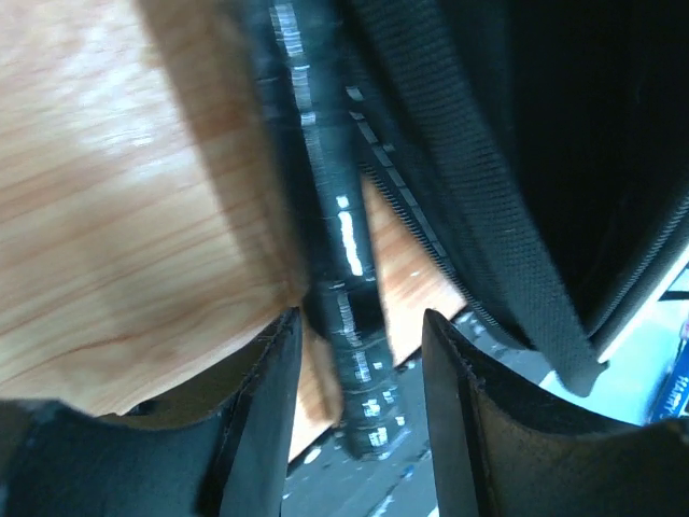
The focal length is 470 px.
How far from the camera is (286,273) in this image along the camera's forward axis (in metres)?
0.150

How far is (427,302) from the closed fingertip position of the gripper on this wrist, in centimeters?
6.6

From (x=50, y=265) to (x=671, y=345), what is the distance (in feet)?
2.560

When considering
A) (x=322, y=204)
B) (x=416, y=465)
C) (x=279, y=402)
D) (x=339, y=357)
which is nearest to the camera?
(x=279, y=402)

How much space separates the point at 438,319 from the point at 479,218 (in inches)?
1.23

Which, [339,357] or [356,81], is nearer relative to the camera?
[356,81]

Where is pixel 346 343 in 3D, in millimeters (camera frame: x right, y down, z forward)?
(1, 26, 143)

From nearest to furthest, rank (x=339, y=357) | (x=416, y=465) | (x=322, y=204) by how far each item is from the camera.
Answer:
(x=322, y=204) → (x=339, y=357) → (x=416, y=465)

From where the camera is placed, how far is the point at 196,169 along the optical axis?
0.394 feet

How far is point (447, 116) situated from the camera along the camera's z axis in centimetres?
10.4

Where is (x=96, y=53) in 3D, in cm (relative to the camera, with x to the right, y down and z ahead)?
(-5.1, -4.3, 9.9)

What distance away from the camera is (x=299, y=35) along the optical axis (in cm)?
10.2

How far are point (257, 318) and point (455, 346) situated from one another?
0.066m

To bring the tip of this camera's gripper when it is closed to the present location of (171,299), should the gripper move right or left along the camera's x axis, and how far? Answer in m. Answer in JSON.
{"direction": "left", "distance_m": 0.052}

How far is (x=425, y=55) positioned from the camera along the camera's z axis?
0.317 feet

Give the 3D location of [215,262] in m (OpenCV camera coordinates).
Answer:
(-0.036, 0.001, 0.132)

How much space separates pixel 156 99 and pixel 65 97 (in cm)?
1.8

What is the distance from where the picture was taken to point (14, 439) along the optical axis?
0.033 metres

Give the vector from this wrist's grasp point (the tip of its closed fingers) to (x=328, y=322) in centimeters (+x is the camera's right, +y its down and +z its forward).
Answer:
(-1.0, 0.0, -0.9)

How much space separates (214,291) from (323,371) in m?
0.051

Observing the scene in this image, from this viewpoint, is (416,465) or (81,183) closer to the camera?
(81,183)

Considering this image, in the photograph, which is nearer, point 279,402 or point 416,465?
point 279,402

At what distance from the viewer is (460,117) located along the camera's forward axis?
104 mm

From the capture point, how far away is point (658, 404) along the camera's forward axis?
27.06 inches

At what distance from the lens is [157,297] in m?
0.124

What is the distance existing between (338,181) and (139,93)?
1.96 inches

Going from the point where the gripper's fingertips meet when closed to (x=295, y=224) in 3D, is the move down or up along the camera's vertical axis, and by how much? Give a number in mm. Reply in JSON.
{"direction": "up", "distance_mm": 28}
